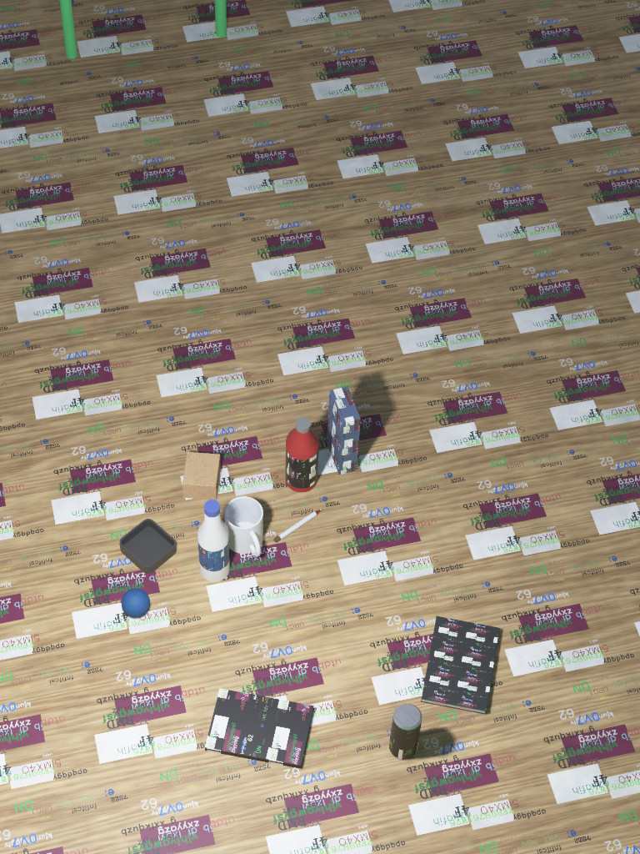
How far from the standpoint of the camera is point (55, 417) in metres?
3.688

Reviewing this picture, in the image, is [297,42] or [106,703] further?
[297,42]

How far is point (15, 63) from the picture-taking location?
4309 mm

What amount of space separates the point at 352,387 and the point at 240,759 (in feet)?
2.946

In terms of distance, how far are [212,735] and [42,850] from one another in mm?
373

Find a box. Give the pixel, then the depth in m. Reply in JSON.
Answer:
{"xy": [343, 430], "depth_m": 3.495}

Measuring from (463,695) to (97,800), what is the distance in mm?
717

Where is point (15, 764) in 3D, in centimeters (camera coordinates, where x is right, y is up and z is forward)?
(-56.5, -62.6, 322.7)

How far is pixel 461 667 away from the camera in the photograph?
11.004ft

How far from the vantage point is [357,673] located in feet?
11.011

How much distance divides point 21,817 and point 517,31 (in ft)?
7.796

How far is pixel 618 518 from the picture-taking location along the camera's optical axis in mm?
3580

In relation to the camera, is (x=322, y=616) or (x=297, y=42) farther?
(x=297, y=42)

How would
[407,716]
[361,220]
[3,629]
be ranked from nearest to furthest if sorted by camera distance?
[407,716] → [3,629] → [361,220]

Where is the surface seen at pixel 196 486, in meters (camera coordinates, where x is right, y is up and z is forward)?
(-0.252, -0.121, 3.541)

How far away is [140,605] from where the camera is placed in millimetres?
3375

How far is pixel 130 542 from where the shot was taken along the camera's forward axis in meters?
3.510

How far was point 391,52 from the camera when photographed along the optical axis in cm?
437.1

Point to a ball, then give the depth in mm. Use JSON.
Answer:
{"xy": [135, 602], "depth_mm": 3372}
